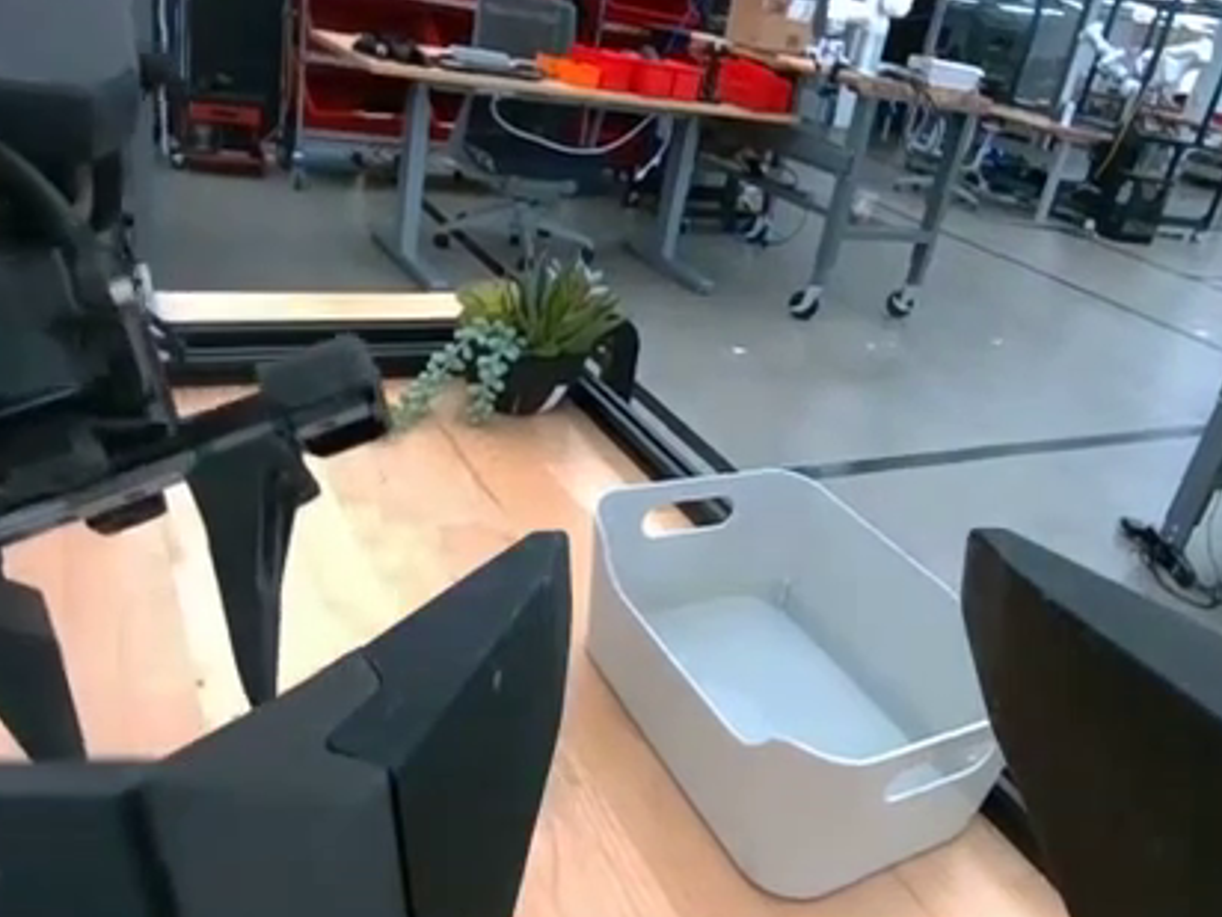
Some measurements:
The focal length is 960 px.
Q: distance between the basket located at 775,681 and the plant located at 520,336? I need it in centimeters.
Somewhere around 30.5 centimeters.
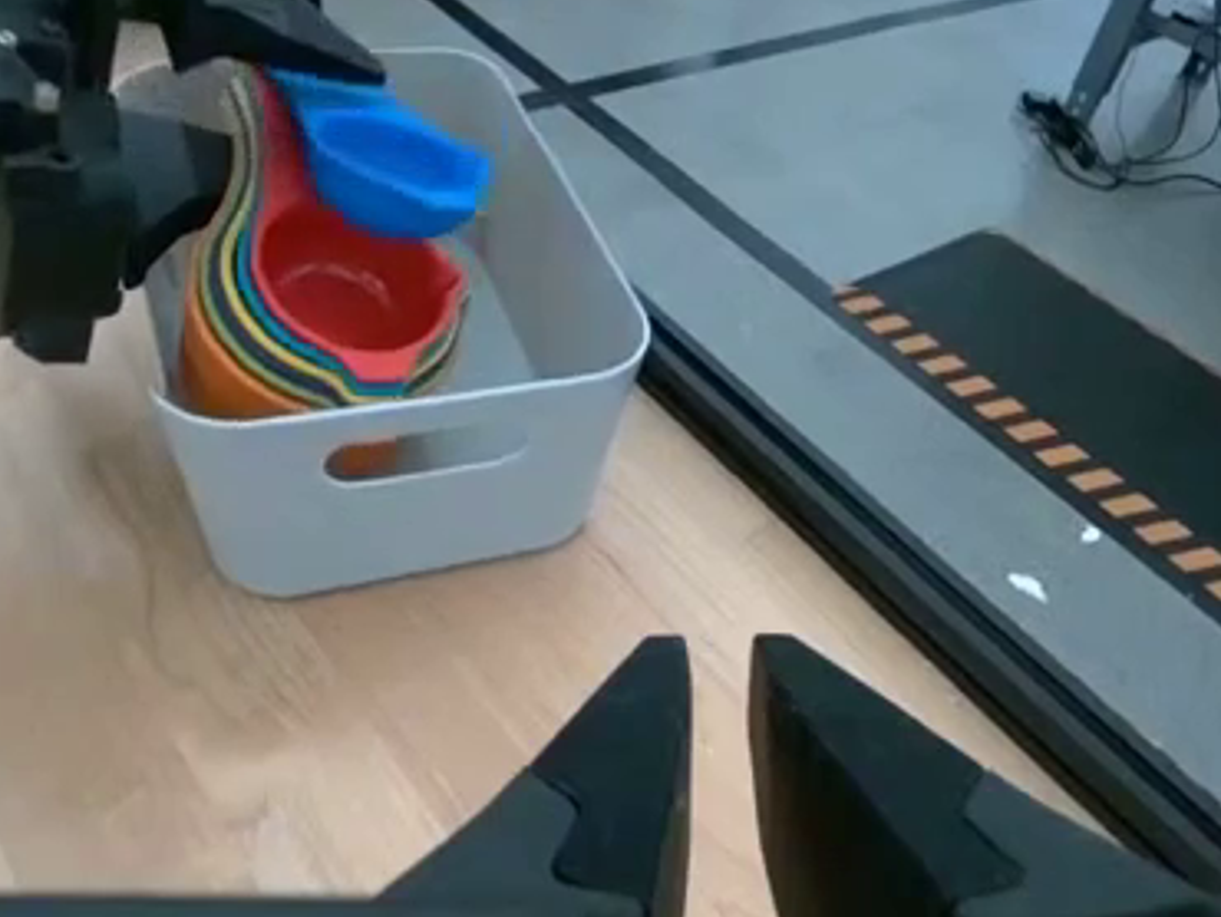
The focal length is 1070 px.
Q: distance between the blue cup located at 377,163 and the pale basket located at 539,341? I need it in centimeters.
Somewhere around 10.2 centimeters.
